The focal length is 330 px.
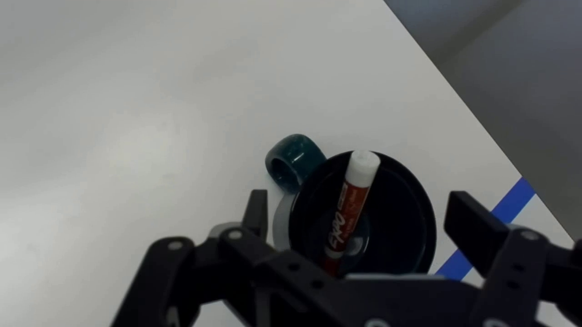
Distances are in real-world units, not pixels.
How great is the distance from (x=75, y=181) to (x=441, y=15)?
1.162m

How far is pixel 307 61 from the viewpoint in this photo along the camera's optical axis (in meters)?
0.334

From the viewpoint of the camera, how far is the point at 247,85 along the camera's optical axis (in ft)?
1.032

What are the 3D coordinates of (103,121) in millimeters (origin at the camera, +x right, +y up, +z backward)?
(-159, 36, -279)

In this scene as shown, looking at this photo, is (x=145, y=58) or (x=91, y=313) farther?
(x=145, y=58)

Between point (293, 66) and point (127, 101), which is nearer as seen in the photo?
point (127, 101)

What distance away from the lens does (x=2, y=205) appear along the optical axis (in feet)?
0.823

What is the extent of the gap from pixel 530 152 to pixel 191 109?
119.8 centimetres

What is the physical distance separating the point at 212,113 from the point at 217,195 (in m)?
0.074

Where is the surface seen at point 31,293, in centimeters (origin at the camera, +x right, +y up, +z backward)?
(-19.1, -9.4, -24.4)

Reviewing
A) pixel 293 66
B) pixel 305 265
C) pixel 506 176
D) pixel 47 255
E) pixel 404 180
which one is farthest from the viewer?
pixel 506 176

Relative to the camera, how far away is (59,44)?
0.929 feet

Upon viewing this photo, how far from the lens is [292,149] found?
235 mm

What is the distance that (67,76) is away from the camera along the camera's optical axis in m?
0.280

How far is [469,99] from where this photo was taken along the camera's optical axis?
1.196m

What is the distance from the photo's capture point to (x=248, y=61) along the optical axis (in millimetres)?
319

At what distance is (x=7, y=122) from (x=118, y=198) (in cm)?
10.3

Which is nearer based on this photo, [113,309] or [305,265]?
[305,265]

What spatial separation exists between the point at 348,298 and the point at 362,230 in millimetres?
221

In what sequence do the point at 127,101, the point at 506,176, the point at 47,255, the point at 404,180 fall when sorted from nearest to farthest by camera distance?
the point at 404,180, the point at 47,255, the point at 127,101, the point at 506,176

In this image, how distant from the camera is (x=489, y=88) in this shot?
43.68 inches

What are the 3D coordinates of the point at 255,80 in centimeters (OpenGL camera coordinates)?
(-3.6, 8.0, -31.8)

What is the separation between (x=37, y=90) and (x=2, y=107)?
2.8 cm
